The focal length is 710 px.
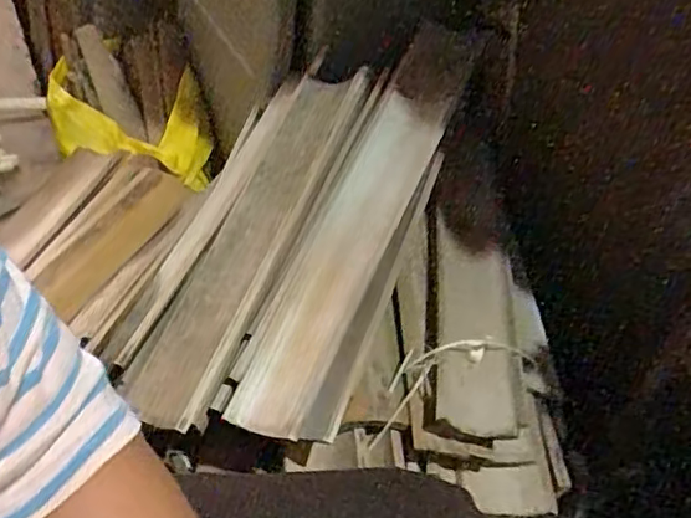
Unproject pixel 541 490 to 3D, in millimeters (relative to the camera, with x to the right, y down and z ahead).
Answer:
(160, 193, 612)

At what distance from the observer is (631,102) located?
564 millimetres

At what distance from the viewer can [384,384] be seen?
2.040 ft

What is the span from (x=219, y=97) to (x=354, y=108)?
42.8 cm

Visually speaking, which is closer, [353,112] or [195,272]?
[195,272]

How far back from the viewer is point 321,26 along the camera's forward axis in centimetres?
90.1

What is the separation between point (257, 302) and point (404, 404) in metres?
0.153

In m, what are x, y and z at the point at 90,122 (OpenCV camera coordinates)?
(-0.379, -0.205, 1.022)

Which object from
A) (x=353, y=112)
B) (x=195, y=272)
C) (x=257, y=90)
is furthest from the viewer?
(x=257, y=90)

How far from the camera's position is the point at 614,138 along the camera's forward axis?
596 mm

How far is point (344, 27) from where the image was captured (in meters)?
0.866

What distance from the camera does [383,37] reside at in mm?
819

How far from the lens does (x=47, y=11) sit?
1.108 meters

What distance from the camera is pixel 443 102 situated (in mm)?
713

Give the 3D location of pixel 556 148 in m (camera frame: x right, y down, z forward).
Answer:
(0.169, -0.089, 0.640)

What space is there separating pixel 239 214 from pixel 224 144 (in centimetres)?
49.1

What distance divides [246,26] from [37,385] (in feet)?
2.773

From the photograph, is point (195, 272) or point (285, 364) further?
point (195, 272)

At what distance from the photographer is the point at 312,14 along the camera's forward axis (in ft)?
2.971

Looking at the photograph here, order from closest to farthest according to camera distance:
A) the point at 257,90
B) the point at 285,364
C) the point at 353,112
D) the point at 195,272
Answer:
the point at 285,364
the point at 195,272
the point at 353,112
the point at 257,90

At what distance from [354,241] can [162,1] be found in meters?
0.697

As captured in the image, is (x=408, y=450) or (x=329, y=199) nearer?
(x=408, y=450)

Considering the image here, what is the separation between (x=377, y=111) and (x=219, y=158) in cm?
47.8
